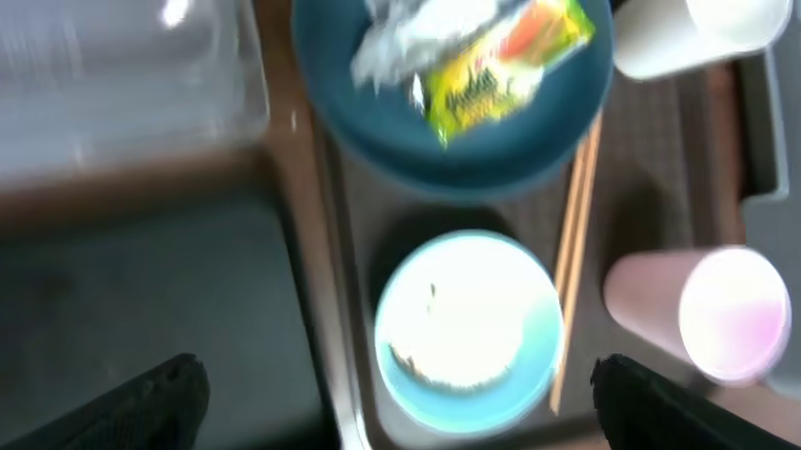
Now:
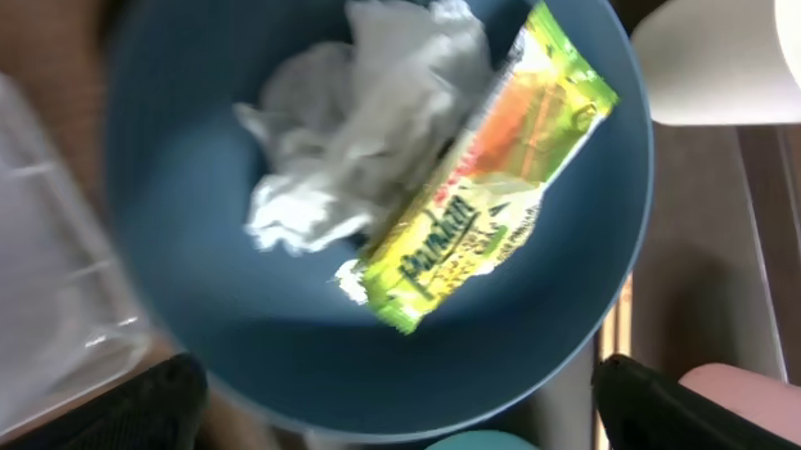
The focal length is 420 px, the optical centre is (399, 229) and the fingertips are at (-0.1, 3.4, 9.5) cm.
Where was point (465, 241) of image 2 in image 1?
[487, 96]
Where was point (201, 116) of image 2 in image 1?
out of view
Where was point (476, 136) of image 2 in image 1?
[506, 31]
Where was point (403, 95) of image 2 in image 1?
out of view
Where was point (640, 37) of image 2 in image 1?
[619, 15]
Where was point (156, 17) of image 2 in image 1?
out of view
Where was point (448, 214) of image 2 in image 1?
[480, 78]
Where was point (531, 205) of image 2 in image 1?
[534, 82]
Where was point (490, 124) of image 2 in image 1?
[515, 29]
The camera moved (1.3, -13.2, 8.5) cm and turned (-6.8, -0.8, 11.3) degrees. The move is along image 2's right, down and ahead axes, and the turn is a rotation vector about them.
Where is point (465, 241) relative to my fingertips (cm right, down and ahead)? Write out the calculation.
Match in image 1: (487, 96)
Lens distortion: small
With the camera's turn undone = (487, 96) rotated by (6.8, 0.8, -11.3) degrees = (463, 22)
Parallax in y = 22 - 241 = -219 px
Pixels from centre = 22 - 229 = -207 px
Depth = (focal length * move down - pixels from centre * move ahead) / parallax = (420 * (-13.2) - (-207) * 8.5) / (-219) = (-5544 - (-1759.5)) / (-219) = -3784.5 / (-219) = 17.3 cm
Right of the camera = (x - centre x) * depth / focal length = (465 - 399) * 17.3 / 420 = 2.7 cm
Down from the camera = (y - centre y) * depth / focal length = (241 - 229) * 17.3 / 420 = 0.5 cm
Offset = (right, down, depth) - fingertips = (2.7, 0.5, 17.3) - (-0.1, 3.4, 9.5) = (2.8, -2.9, 7.8) cm
Would the fingertips close on that exact spot? no
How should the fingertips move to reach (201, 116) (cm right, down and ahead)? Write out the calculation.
Match in image 1: out of view, so can't triangulate
Depth by eye: about 16.4 cm
Right of the camera = (x - centre x) * depth / focal length = (201 - 399) * 16.4 / 420 = -7.7 cm
Down from the camera = (y - centre y) * depth / focal length = (116 - 229) * 16.4 / 420 = -4.4 cm
Offset = (right, down, depth) - fingertips = (-7.7, -4.4, 16.4) - (-0.1, 3.4, 9.5) = (-7.6, -7.8, 6.9) cm
Would the fingertips close on that exact spot? no
